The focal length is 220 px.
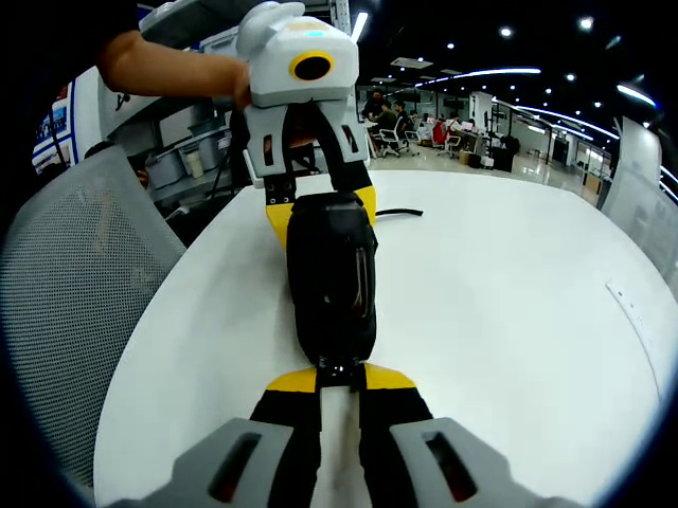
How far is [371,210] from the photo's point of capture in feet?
0.558

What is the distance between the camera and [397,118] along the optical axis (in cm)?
371.0

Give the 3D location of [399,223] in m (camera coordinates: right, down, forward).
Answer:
(0.071, -0.048, 0.273)

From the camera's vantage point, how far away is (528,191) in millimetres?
415

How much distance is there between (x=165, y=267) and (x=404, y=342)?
0.982 feet

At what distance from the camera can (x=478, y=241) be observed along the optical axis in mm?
233

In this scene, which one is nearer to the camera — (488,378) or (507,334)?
(488,378)

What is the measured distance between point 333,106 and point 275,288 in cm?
16.1

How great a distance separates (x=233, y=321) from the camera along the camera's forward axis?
16.1 cm

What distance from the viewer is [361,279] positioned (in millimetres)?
106

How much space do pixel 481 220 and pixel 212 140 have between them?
135.2cm

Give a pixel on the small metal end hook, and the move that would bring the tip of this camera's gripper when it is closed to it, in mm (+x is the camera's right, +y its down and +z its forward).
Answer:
(337,368), offset (-7, -4, -14)

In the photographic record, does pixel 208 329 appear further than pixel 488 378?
Yes

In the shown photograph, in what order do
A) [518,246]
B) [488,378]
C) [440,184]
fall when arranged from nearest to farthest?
[488,378] → [518,246] → [440,184]

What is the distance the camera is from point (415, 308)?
0.164 metres

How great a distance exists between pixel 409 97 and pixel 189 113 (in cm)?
544.1

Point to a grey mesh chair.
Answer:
(64, 287)

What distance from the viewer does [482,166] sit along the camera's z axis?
3.657 m

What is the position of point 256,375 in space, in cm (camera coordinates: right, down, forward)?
(-5.6, 7.4, 12.4)
